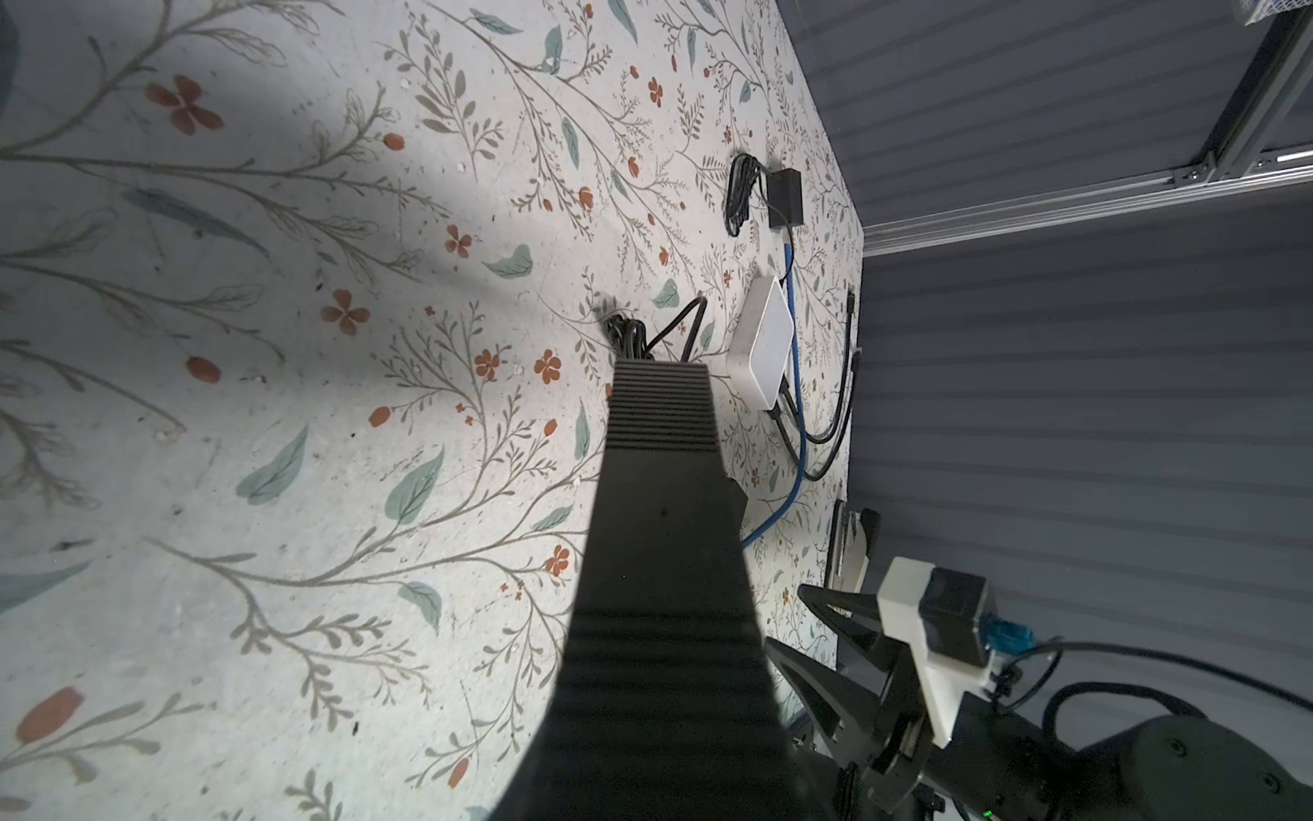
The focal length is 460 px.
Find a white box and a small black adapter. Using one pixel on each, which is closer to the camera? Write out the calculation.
White box: pixel (763, 334), depth: about 41.1 cm
Small black adapter: pixel (781, 180), depth: about 45.6 cm
Depths: 41.1 < 45.6
Answer: white box
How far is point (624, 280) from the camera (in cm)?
28.7
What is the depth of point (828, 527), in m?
0.668
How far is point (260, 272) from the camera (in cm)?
14.3
